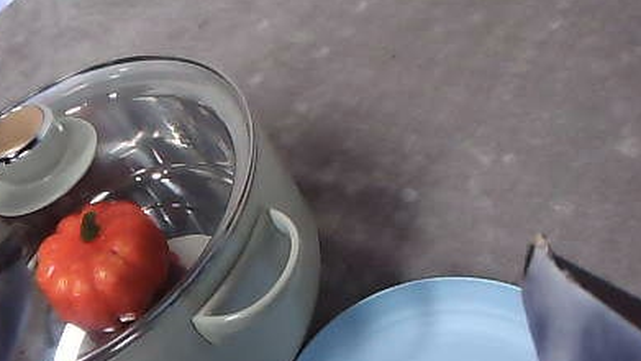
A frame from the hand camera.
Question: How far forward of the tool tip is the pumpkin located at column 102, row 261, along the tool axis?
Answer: roughly 25.7 centimeters

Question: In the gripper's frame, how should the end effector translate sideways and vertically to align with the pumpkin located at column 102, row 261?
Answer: 10.1 centimeters left / 16.0 centimeters down

